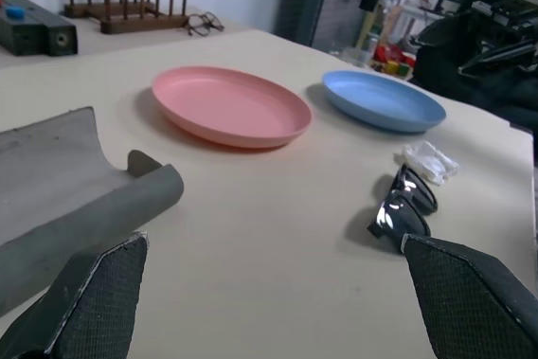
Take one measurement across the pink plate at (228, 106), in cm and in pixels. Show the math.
Physical size ≈ 18.3 cm
Opposite edges: (154, 92), (309, 123)
Size in pixels = √((309 - 154)² + (123 - 92)²) = 158 px
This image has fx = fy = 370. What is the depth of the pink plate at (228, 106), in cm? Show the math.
Distance = focal length · physical size / size in pixels = 370 · 18.3 / 158 = 42.9 cm
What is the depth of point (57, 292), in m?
0.07
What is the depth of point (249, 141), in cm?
37.0
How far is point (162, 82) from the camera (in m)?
0.46
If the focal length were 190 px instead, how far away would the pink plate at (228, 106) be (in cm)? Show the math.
Distance = focal length · physical size / size in pixels = 190 · 18.3 / 158 = 22.0 cm
